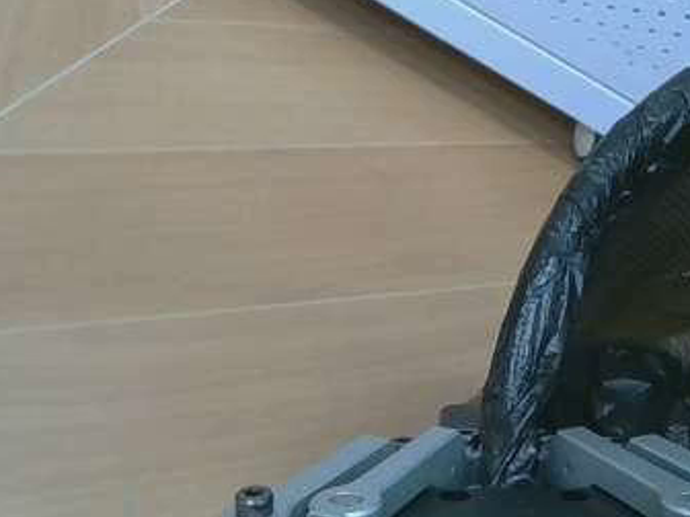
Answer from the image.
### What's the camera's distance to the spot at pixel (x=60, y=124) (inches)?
Approximately 23.5in.

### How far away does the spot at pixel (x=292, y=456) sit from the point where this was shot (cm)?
49.3cm.

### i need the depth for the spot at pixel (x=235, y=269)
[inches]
About 21.9in.

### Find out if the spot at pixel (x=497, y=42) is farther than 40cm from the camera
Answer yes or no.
Yes.

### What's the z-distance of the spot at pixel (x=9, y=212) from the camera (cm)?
Close to 55.0cm.

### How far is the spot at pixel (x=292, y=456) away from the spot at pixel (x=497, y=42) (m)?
About 0.348m apart.

